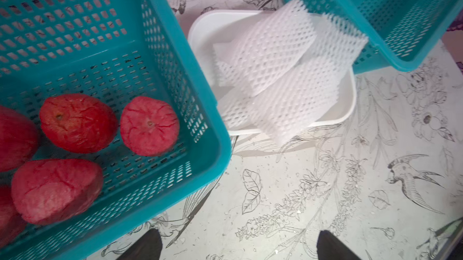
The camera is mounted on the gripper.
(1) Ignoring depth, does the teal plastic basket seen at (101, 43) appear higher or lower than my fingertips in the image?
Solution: higher
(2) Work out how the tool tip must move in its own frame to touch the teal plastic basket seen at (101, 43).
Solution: 19.9 cm to the left / 9.3 cm up / 21.9 cm forward
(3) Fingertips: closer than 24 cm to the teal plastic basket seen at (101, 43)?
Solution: nope
